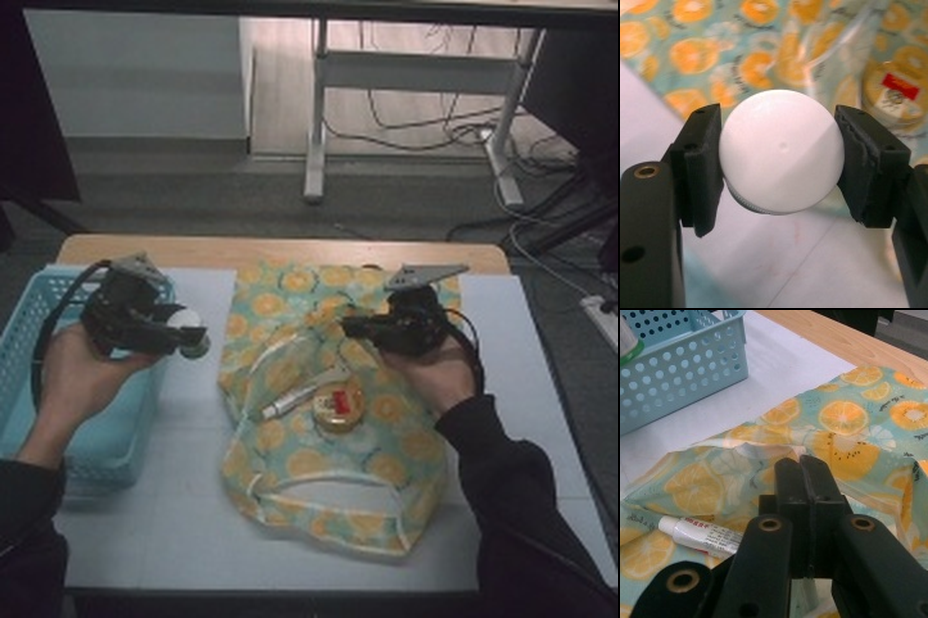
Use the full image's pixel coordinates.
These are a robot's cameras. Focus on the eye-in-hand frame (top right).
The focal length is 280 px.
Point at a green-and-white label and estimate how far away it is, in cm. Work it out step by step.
Position in the image: (892, 103)
Edges: (881, 94), (913, 119)
Size in the image = √((913 − 881)² + (119 − 94)²) = 41 px
Real size ≈ 3.8 cm
Distance = focal length × real size / size in the image = 280 × 3.8 / 41 = 26.0 cm
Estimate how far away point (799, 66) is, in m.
0.223
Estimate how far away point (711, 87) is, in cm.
28.4
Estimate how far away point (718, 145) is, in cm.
8.4
